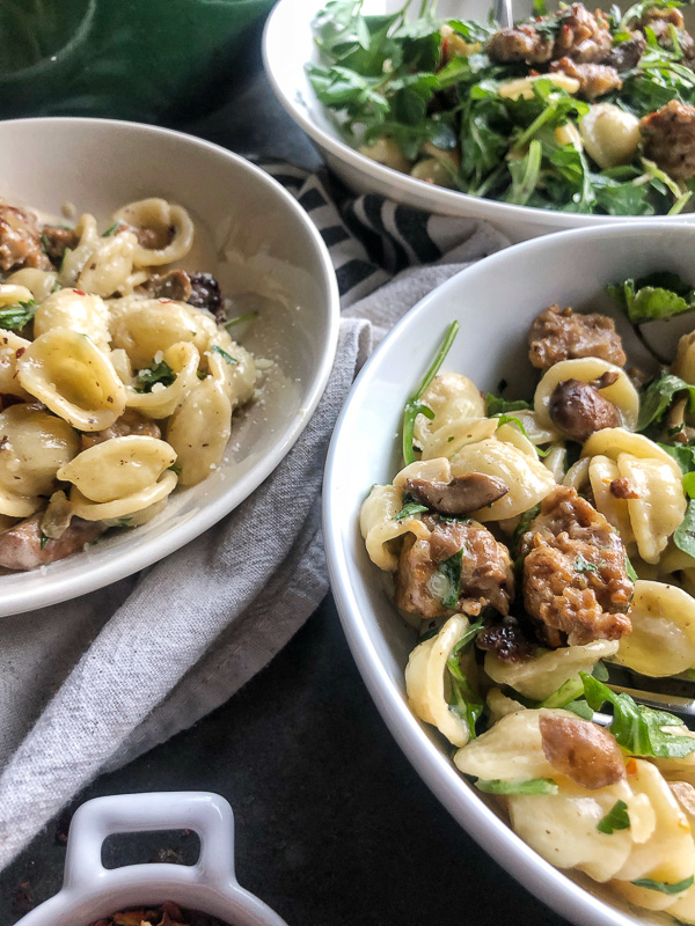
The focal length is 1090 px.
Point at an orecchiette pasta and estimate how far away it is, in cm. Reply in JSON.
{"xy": [436, 681], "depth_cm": 21.2}
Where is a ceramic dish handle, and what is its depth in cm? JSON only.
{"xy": [151, 820], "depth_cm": 20.8}
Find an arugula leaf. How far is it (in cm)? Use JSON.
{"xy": [423, 386], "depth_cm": 26.6}
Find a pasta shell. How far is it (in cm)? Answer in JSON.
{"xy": [72, 379], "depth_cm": 26.1}
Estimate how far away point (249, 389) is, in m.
0.286
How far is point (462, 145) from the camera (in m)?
0.345
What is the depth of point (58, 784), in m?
0.230
